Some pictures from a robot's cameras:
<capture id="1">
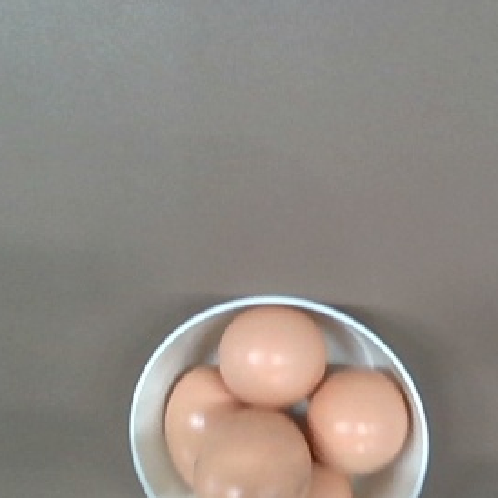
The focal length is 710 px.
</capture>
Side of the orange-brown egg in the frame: right.
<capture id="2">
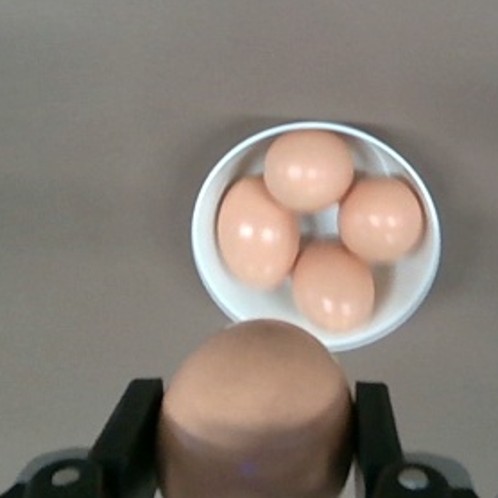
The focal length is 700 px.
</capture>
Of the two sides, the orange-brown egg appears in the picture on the right.
